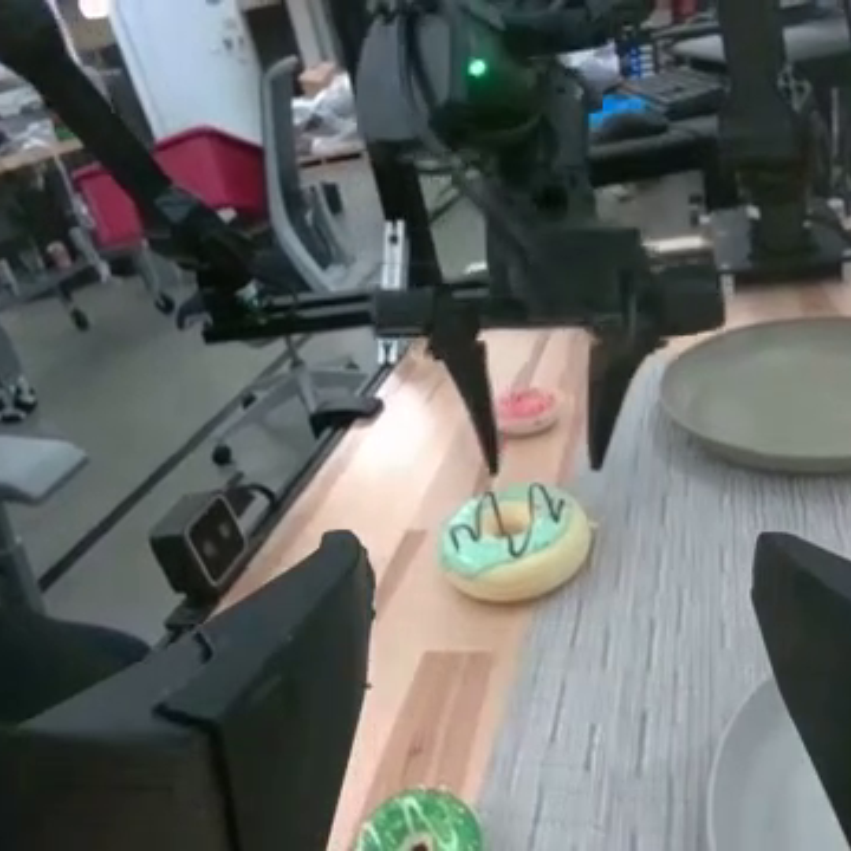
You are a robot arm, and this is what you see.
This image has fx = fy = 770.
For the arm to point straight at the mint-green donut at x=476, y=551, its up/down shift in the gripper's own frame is 5.7 in down.
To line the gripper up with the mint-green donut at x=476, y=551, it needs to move 0.8 in to the left.
